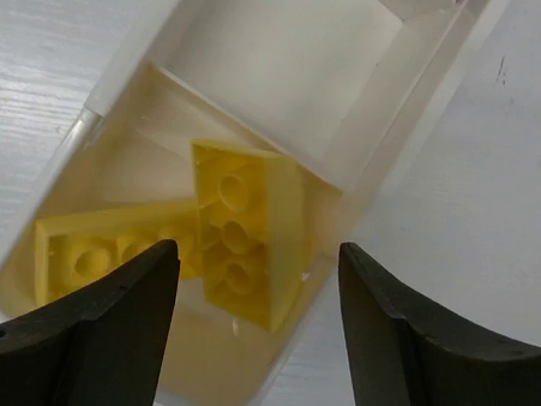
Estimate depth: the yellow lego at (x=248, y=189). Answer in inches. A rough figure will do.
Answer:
Around 5 inches.
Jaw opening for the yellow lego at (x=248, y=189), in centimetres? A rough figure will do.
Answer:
Around 3 centimetres.
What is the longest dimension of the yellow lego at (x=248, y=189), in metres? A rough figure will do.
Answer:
Around 0.05 metres.
